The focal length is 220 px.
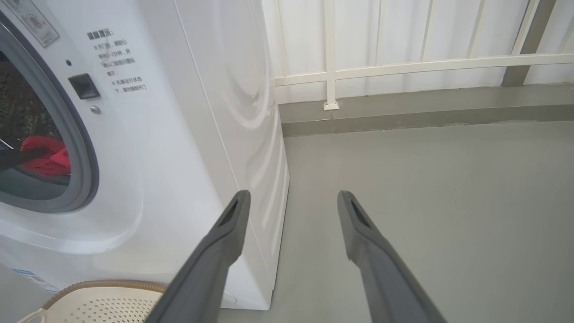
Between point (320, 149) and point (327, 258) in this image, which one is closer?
point (327, 258)

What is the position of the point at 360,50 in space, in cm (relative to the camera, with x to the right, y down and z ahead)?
(35.8, -61.7, 103.7)

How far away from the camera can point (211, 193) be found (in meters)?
0.246

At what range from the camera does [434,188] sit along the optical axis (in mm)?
686

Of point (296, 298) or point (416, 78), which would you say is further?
point (416, 78)

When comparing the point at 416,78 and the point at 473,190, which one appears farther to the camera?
the point at 416,78

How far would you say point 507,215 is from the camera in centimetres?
56.3

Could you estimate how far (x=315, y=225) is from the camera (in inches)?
25.05

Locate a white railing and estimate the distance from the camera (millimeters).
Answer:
[403,67], 994 millimeters

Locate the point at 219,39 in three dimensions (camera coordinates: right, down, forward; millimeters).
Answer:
(-81, -172, 265)

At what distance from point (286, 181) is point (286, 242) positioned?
0.214m

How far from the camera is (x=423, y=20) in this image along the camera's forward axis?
3.037 ft

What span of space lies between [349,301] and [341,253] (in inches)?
4.53

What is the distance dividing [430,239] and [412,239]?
0.044 metres

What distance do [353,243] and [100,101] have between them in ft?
0.857

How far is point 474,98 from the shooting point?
1001 mm

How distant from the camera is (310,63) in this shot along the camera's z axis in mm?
1086

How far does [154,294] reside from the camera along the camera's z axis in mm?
399
